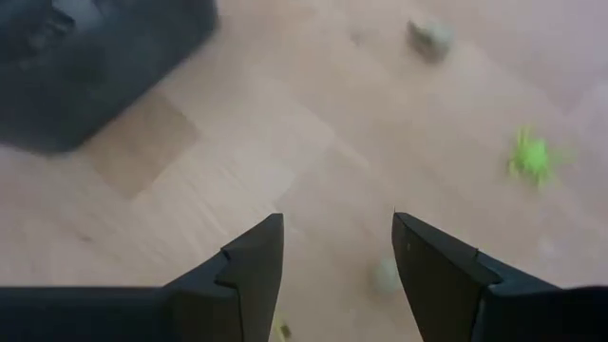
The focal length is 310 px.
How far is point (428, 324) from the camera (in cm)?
8.0
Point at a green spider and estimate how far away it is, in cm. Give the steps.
Pixel: (533, 161)
Edges: (515, 147), (552, 171)
Size in pixels = sqrt((552 - 515)^2 + (171 - 147)^2) = 44 px
Physical size ≈ 2.1 cm
Distance = focal length * physical size / size in pixels = 310 * 2.1 / 44 = 14.8 cm
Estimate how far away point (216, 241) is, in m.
0.145
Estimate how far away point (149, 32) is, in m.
0.174
